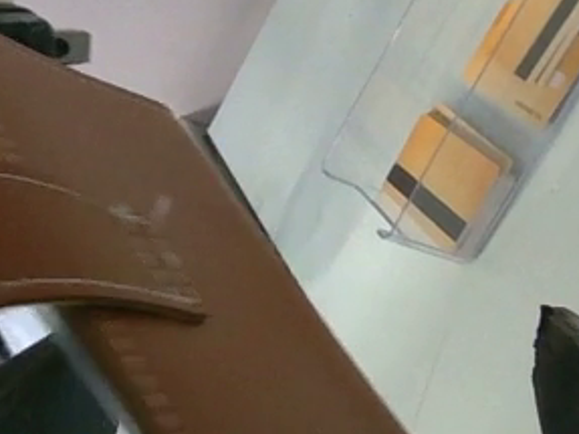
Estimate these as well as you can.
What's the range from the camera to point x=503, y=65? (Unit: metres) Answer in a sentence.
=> Point x=503, y=65 appears at a camera distance of 0.501 m.
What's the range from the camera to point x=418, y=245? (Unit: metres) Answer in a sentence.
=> Point x=418, y=245 appears at a camera distance of 0.495 m.
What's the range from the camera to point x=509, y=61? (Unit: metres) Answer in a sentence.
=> Point x=509, y=61 appears at a camera distance of 0.496 m.
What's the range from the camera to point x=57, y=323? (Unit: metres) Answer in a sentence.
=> Point x=57, y=323 appears at a camera distance of 0.121 m.
